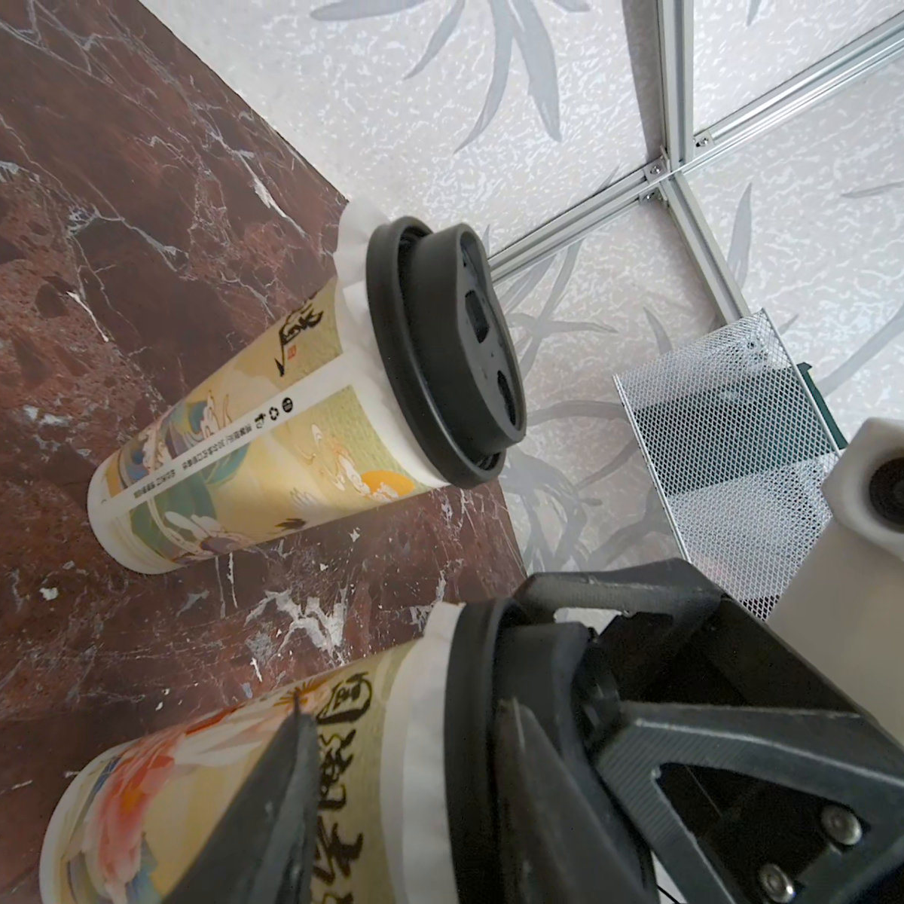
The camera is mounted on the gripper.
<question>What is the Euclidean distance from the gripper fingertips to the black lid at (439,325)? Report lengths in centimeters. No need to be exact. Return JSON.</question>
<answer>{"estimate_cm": 10}</answer>
